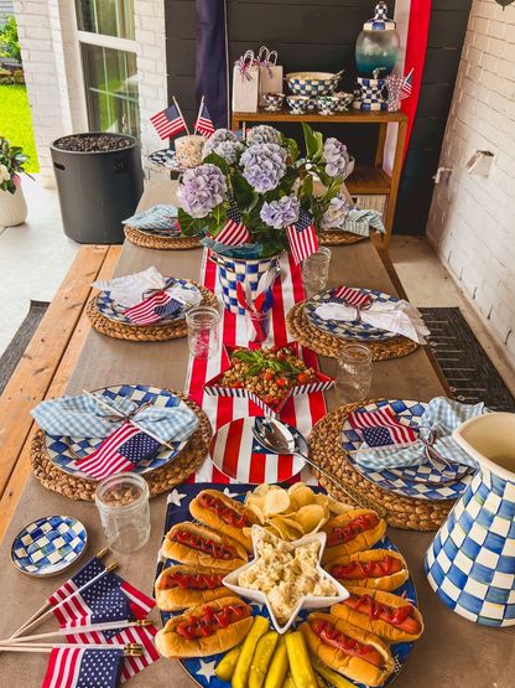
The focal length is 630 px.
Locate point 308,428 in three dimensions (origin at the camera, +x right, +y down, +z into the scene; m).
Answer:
(0.11, 0.18, 1.32)

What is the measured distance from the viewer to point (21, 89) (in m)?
7.89

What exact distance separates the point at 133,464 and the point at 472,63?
3.21 metres

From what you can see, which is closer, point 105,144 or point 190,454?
point 190,454

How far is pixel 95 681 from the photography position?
2.71 feet

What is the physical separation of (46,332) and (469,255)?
7.63 ft

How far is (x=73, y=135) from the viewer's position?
12.3 ft

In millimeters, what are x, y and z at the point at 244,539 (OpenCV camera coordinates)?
(-21, 310, 987)

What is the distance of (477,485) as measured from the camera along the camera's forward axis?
87 cm

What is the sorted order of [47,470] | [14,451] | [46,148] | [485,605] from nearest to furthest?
[485,605] → [47,470] → [14,451] → [46,148]

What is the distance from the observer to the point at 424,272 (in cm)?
370

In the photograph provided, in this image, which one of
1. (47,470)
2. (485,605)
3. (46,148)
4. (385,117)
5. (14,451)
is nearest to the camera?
(485,605)

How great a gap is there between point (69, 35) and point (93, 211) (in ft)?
4.24

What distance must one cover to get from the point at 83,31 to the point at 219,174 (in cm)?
327

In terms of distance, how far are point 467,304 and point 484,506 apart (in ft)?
8.77

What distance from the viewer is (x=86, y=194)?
3.64m

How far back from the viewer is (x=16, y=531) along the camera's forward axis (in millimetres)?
1049

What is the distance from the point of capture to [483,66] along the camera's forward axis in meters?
3.30

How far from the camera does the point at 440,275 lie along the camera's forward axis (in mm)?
3666

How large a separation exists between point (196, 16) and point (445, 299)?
204cm

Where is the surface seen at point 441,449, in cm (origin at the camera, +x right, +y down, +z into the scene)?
(35, 20, 118)

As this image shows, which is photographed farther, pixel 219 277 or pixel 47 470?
pixel 219 277
